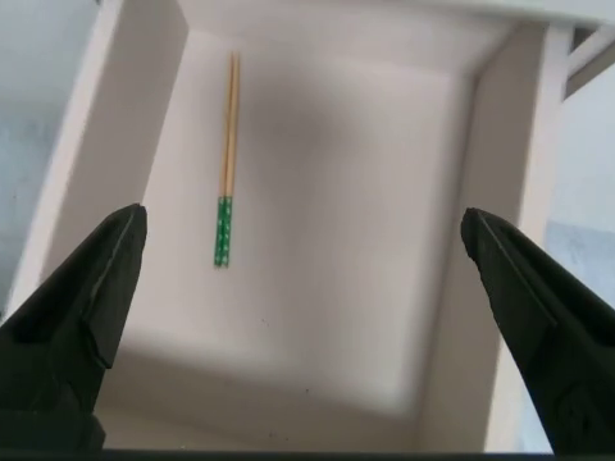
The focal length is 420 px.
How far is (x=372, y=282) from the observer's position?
414 mm

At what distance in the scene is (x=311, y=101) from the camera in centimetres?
43.1

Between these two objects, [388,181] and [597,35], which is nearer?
[597,35]

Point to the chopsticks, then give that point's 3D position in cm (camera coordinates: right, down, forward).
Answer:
(224, 161), at (-8.5, -7.0, 42.4)

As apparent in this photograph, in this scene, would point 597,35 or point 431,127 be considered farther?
point 431,127

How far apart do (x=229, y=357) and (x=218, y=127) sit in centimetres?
23.5

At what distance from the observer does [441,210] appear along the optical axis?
0.415 m

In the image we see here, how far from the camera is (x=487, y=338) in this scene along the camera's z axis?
0.947ft

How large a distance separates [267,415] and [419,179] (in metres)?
0.276

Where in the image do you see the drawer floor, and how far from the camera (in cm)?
(355, 243), 41.7 cm

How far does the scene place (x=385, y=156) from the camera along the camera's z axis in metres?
0.425

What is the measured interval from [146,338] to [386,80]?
0.359m

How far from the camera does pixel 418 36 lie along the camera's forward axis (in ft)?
1.250

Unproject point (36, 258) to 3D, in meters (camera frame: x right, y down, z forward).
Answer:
(-0.189, 0.019, 0.278)

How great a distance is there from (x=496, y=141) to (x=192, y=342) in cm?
33.0

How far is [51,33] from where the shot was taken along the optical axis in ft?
1.287

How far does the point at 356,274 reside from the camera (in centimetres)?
41.5

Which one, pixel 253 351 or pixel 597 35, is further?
pixel 253 351

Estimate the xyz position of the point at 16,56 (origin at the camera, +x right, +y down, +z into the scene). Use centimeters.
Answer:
(-33.6, -20.0, 45.5)
